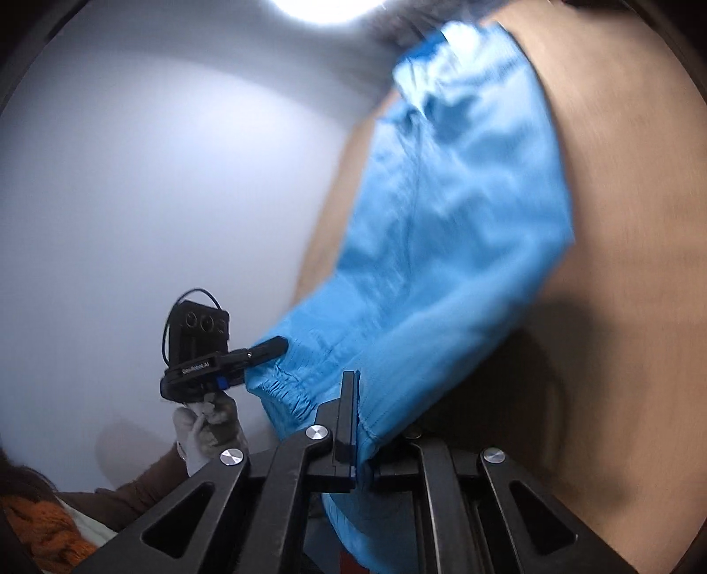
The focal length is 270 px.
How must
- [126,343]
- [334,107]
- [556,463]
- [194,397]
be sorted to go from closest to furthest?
1. [556,463]
2. [194,397]
3. [126,343]
4. [334,107]

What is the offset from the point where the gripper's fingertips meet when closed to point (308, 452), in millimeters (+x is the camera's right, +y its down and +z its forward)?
(-15, 10, -57)

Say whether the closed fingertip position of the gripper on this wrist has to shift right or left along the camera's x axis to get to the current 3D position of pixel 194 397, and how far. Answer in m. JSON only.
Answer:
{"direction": "left", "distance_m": 0.156}

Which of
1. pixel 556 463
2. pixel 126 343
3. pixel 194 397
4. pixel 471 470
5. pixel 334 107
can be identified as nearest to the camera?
pixel 471 470

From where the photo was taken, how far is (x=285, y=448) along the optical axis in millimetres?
73

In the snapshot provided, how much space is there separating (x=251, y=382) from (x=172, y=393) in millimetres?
88

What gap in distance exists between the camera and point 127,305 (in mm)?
431

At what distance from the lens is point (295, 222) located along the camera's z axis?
0.601 m

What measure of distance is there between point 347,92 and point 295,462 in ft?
2.986

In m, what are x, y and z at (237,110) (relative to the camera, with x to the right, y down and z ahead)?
(-0.303, -0.488, 0.522)

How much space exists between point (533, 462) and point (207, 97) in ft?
2.895

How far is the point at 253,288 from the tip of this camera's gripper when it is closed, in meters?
0.487

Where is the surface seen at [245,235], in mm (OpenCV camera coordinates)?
(-241, -142, 552)

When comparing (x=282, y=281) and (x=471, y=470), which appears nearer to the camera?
(x=471, y=470)

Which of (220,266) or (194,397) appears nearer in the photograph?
(194,397)

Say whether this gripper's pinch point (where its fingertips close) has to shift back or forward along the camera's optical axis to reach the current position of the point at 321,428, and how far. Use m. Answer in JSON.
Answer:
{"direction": "back", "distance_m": 0.047}

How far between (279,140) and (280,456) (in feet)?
2.293

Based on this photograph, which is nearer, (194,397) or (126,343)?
(194,397)

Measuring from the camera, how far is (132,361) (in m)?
0.432

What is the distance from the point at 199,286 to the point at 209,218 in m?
0.152

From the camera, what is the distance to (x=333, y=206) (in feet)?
1.774

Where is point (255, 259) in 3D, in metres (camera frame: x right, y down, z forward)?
(-0.219, -0.089, 0.562)

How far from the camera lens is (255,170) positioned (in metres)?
0.555

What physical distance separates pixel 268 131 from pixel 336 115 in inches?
8.36

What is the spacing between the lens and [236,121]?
525mm

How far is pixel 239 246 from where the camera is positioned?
1.793ft

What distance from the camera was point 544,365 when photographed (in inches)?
4.99
